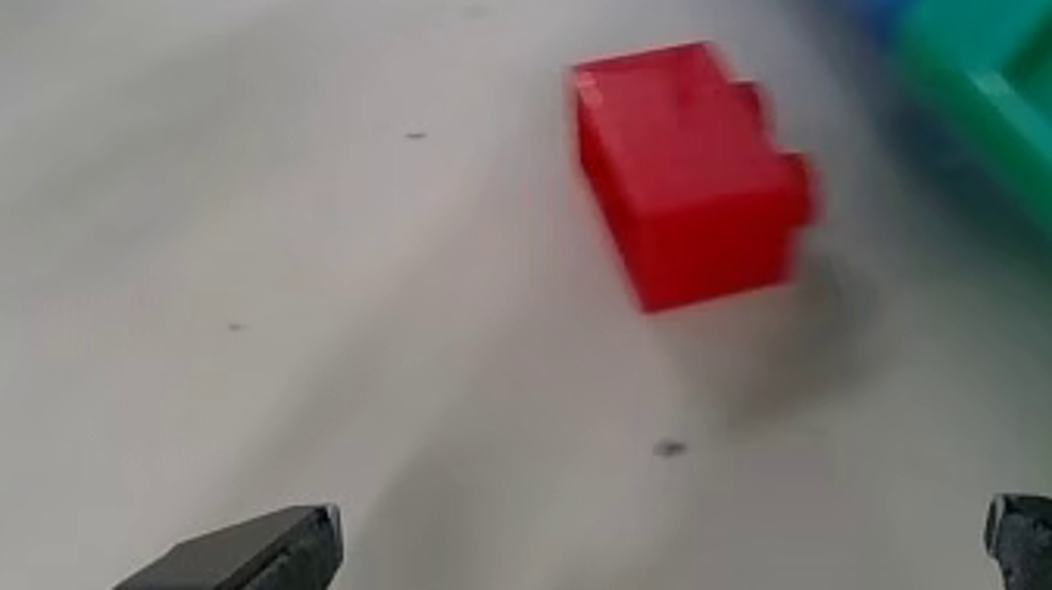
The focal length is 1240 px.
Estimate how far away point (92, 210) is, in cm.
17.9
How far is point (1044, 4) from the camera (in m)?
0.12
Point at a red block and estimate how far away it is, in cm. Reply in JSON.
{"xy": [707, 207], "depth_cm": 14.4}
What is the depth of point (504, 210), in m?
0.17
